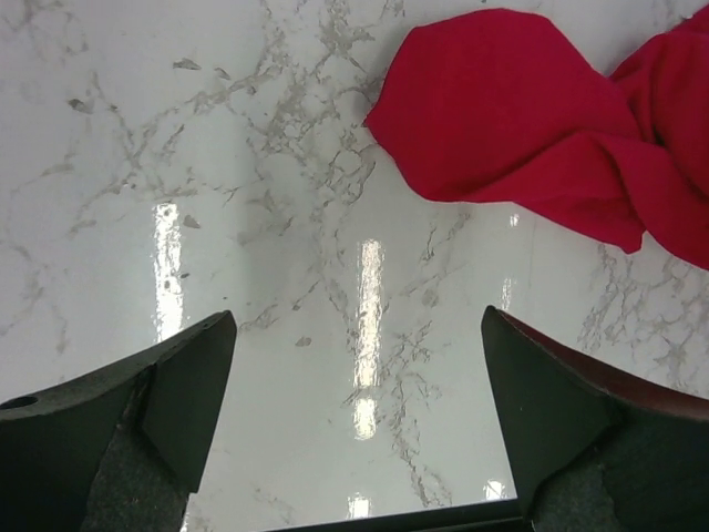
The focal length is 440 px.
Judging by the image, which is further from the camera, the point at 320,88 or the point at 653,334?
the point at 653,334

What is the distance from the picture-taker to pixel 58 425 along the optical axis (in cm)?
6.4

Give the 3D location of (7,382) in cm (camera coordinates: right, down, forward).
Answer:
(-20.8, 6.8, 25.2)

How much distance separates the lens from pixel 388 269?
29.7 centimetres

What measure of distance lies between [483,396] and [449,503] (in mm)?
90

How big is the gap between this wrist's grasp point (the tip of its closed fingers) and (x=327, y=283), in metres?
0.14

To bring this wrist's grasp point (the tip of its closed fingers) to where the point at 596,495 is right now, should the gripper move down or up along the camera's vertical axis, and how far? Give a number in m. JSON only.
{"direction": "down", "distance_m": 0.023}

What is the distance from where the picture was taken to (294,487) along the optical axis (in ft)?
1.00

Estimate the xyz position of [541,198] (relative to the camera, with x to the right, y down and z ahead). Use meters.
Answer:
(0.120, -0.046, 0.288)

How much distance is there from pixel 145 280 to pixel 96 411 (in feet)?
0.68

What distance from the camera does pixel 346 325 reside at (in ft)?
0.97

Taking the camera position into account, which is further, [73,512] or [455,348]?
[455,348]

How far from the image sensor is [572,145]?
0.28 meters

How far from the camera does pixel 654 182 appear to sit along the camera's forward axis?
0.950 feet

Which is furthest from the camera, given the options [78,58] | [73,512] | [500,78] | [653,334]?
[653,334]

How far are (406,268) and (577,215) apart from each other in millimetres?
129

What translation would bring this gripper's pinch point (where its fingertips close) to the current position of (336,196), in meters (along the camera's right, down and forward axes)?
(-0.014, -0.064, 0.132)

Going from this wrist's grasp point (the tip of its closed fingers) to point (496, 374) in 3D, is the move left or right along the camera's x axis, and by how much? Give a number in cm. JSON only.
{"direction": "right", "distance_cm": 4.4}

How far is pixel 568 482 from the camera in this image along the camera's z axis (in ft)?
0.29

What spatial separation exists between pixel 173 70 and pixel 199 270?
0.12 meters

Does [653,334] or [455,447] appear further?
[653,334]

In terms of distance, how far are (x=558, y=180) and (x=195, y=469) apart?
265 mm

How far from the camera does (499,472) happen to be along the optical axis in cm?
34.3

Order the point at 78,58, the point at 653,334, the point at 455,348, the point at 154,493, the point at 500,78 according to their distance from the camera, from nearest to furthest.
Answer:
the point at 154,493, the point at 78,58, the point at 500,78, the point at 455,348, the point at 653,334

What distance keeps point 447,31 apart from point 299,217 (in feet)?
0.48

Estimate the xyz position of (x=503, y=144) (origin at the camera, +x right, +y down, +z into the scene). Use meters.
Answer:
(0.093, -0.080, 0.283)

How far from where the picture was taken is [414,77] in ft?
0.88
